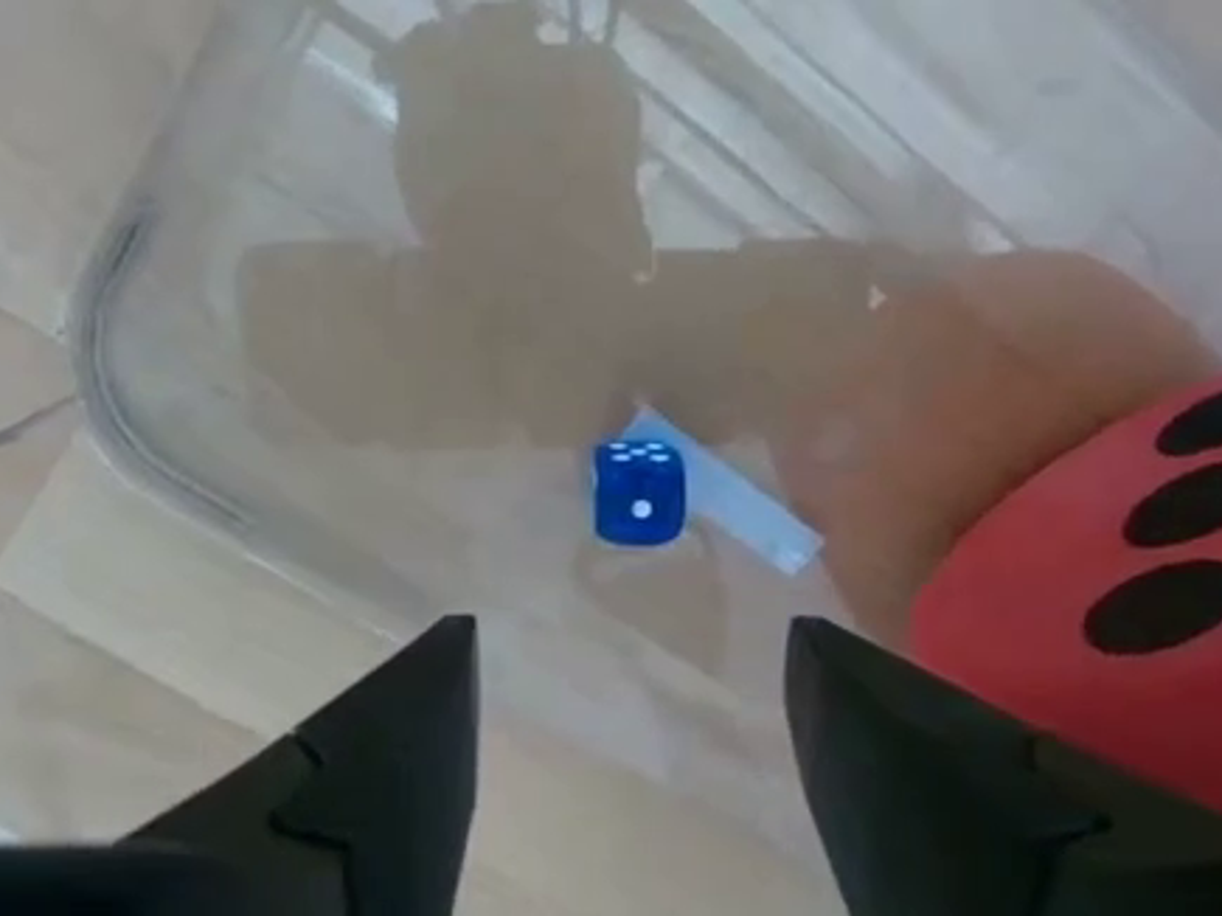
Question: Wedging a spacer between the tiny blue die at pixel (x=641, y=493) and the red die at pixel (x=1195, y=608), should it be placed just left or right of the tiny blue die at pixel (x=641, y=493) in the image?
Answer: right

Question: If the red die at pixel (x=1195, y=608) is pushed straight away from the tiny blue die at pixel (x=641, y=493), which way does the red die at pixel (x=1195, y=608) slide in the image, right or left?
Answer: right

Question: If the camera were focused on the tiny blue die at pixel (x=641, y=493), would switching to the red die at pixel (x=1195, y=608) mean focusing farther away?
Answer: no

